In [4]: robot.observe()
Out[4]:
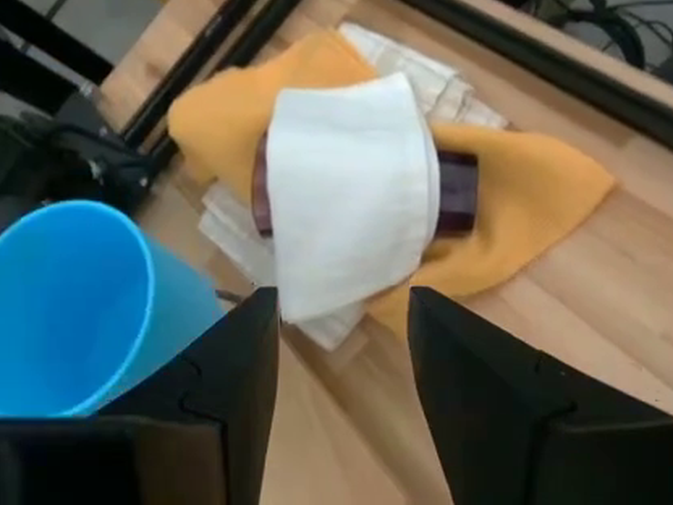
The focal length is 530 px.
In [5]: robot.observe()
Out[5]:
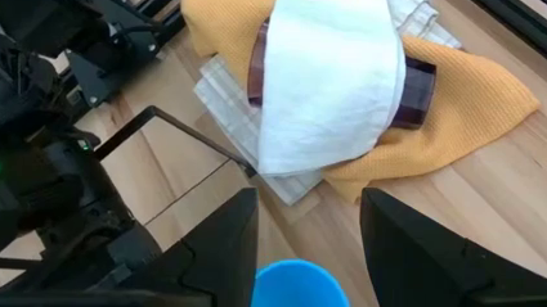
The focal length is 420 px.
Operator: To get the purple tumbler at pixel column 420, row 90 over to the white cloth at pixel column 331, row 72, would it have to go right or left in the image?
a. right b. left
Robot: b.
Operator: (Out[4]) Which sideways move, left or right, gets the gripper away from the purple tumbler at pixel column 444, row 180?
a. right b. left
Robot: b.
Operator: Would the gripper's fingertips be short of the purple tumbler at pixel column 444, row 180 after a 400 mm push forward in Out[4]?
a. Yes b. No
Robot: b.
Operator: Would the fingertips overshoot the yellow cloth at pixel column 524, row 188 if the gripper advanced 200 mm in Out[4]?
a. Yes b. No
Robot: b.
